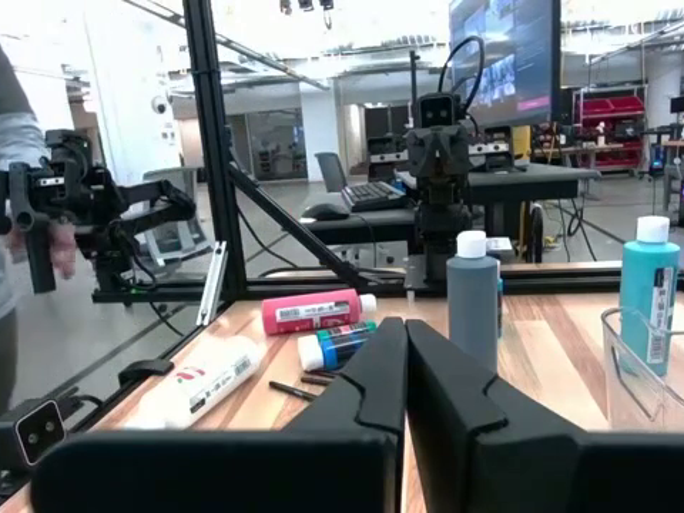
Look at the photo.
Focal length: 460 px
If the gripper sweeps from the far right of the camera view to the far left, does it pass the light blue bottle seen at (650, 254) before or after passing its current position?
A: before B: after
A
If the grey bottle seen at (469, 265) is towed to the left on screen, is it being pulled toward the light blue bottle seen at (650, 254)?
A: no B: yes
A
Suppose you stand behind the camera facing the same way. Which shoulder, left or right, is the grey bottle seen at (469, 265) farther from?
A: left B: right
A
